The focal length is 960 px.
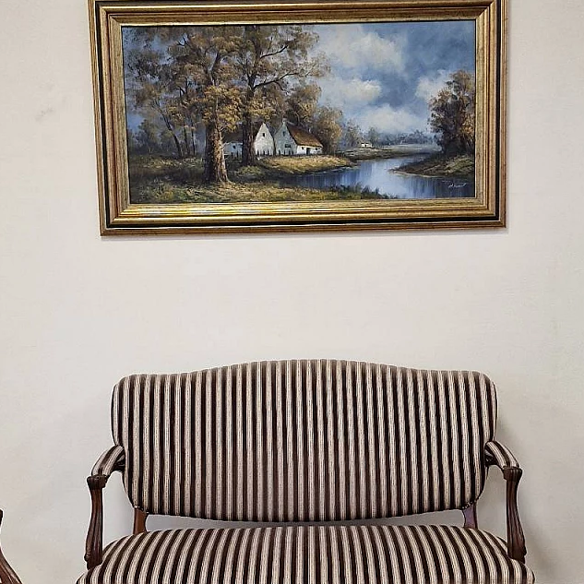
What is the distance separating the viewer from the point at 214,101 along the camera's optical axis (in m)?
4.01

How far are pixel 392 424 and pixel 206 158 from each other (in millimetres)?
1338

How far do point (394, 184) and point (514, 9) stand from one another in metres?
0.85

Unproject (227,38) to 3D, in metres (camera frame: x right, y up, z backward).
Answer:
(-0.26, 1.04, -3.98)

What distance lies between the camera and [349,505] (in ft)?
12.3

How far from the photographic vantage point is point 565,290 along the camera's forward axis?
13.2 ft

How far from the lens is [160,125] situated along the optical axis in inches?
158

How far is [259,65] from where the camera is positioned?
400cm

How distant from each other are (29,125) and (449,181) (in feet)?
5.74

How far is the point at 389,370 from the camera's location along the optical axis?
3.86 meters

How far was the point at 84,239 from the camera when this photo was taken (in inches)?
159

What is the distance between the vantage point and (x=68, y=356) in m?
4.08

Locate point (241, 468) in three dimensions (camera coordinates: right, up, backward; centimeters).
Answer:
(-20, -69, -376)

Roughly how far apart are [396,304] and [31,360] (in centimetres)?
156

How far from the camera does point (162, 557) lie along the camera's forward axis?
132 inches

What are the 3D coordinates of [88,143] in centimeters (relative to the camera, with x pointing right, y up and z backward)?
(-84, 61, -401)

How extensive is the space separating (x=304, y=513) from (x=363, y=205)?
1.28 m

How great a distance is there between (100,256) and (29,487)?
1.04 meters
